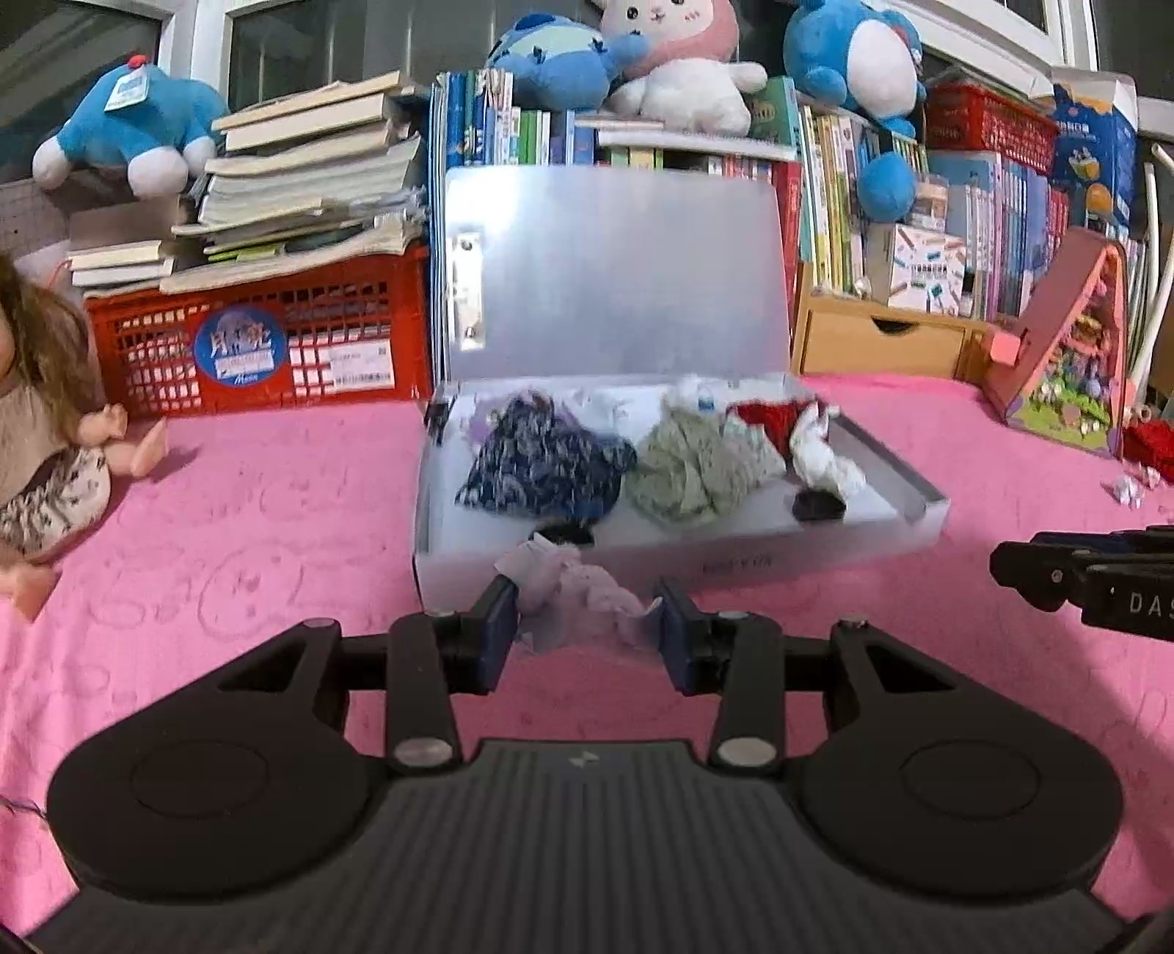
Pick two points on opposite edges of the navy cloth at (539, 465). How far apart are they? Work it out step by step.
Actual span ≈ 8.6 cm
Edges: (483, 441), (617, 499)
Span in pixels = √((617 − 483)² + (499 − 441)²) = 146 px
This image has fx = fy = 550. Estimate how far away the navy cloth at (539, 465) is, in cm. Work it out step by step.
Depth = focal length × actual span / span in pixels = 550 × 8.6 / 146 = 32.4 cm
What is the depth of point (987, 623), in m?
0.228
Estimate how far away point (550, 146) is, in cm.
44.2
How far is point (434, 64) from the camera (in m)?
0.599
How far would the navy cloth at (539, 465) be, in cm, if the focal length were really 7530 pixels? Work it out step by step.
Depth = focal length × actual span / span in pixels = 7530 × 8.6 / 146 = 443.5 cm
